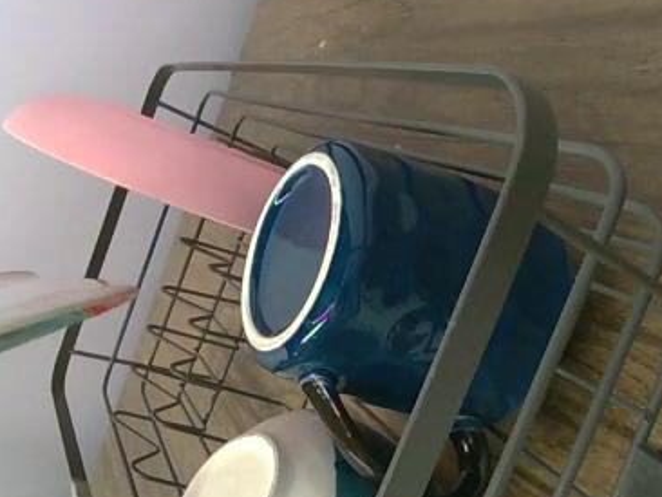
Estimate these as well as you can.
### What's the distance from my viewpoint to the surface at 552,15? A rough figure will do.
13 inches.

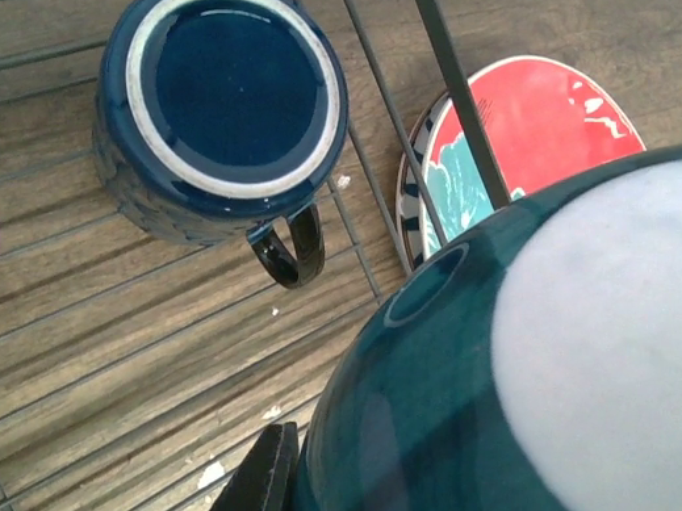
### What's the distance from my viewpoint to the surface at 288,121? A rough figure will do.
7 inches.

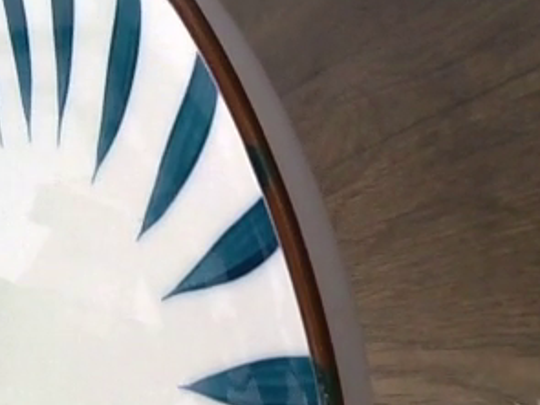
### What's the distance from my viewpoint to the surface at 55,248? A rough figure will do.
6 inches.

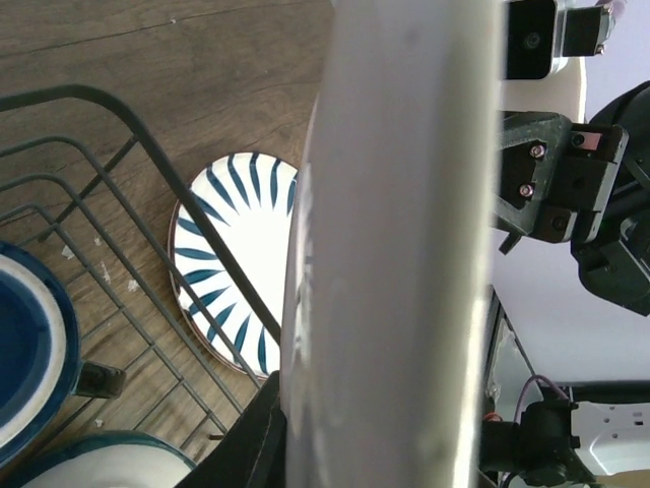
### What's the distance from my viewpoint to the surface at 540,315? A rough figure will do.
30 inches.

